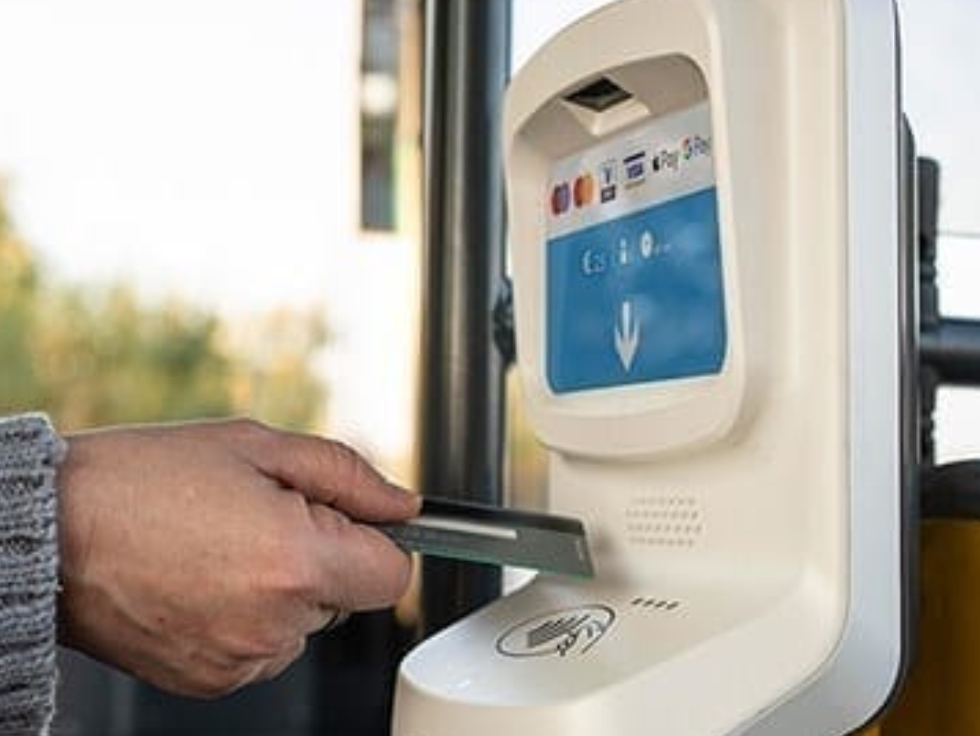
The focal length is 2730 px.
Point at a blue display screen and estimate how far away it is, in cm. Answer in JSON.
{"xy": [635, 262], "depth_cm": 92.1}
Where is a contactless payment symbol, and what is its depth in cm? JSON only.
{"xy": [555, 633], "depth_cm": 90.7}
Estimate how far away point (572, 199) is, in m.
0.966
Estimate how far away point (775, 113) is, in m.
0.858
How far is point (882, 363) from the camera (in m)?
0.847
